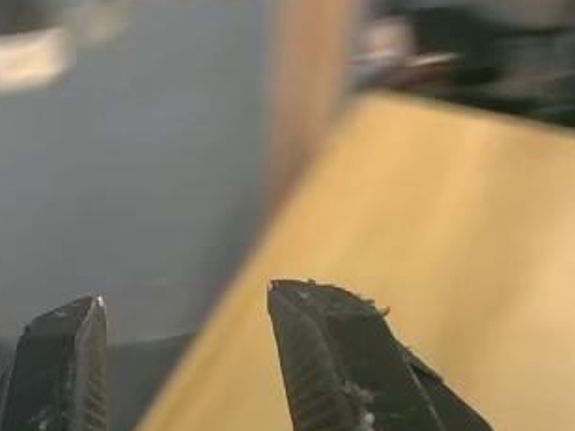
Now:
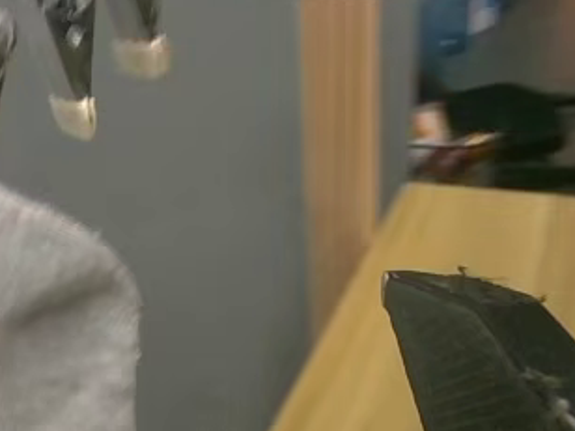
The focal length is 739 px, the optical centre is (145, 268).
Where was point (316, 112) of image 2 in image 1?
[279, 16]
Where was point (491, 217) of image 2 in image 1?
[430, 135]
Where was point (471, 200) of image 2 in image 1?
[413, 118]
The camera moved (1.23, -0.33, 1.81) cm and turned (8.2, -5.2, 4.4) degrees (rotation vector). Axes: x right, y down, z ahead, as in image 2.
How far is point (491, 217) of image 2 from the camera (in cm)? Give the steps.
In image 1: (430, 135)
Lens distortion: small
Without the rotation = (430, 135) rotated by (-8.2, 5.2, -4.4) degrees = (497, 215)
Parallax in x = 497 - 491 = 6 px, too small to triangulate
Depth ≈ 51.4 cm
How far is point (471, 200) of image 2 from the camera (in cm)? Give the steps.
In image 1: (413, 118)
Lens distortion: small
Without the rotation = (413, 118) rotated by (-8.2, 5.2, -4.4) degrees = (476, 199)
Parallax in x = 476 - 471 = 5 px, too small to triangulate
Depth ≈ 53.5 cm
